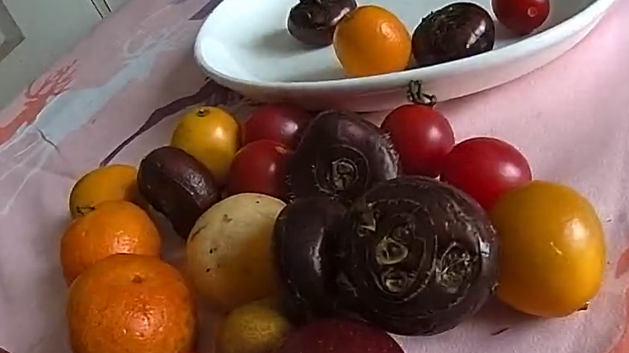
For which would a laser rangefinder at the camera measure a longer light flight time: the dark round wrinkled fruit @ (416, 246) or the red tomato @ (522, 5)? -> the red tomato
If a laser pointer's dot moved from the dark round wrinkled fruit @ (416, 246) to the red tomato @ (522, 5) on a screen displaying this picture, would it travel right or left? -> right
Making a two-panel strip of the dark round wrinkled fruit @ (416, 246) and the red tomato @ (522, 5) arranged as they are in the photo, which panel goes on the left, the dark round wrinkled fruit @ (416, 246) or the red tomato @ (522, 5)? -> the dark round wrinkled fruit
